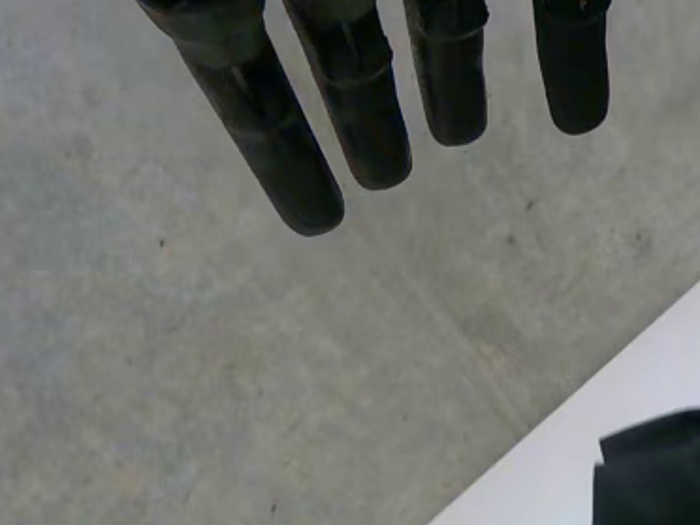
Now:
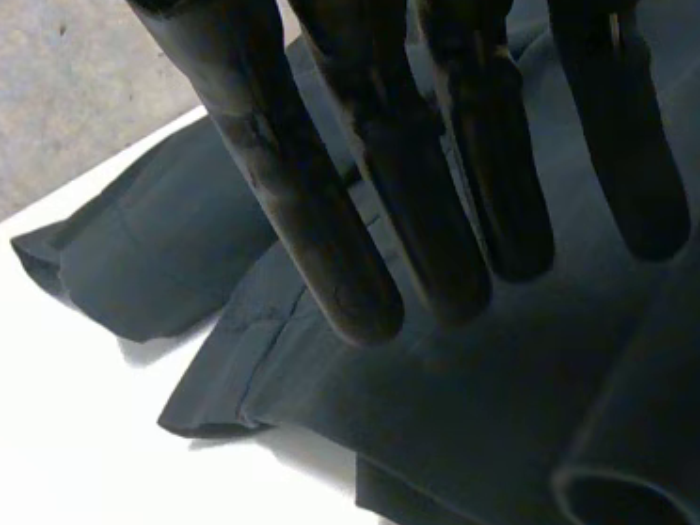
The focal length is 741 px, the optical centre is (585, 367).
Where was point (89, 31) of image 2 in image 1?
[297, 502]
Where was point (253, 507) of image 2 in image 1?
out of view
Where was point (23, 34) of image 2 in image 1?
[239, 522]
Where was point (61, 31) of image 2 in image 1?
[272, 509]
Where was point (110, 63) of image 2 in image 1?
out of view
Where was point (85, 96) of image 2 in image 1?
out of view
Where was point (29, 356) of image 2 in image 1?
out of view
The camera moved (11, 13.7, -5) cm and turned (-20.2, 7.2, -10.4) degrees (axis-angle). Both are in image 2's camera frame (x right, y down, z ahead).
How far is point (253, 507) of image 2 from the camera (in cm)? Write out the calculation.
In image 1: out of view, so can't triangulate
Depth ≈ 32.1 cm
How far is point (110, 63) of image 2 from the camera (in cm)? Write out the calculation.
In image 1: out of view, so can't triangulate
Depth ≈ 64.2 cm
